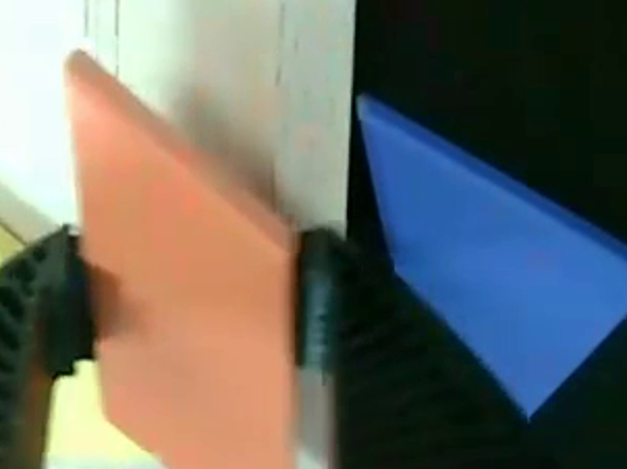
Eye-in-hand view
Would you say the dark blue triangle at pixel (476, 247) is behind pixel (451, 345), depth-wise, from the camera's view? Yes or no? yes
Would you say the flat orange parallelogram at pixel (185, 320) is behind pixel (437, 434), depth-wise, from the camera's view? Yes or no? yes
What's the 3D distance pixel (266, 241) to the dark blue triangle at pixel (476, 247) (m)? 0.036 m
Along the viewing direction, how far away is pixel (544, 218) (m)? 0.134 m
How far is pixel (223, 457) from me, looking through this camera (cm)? 13.5 cm
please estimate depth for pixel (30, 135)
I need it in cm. 12.8 cm
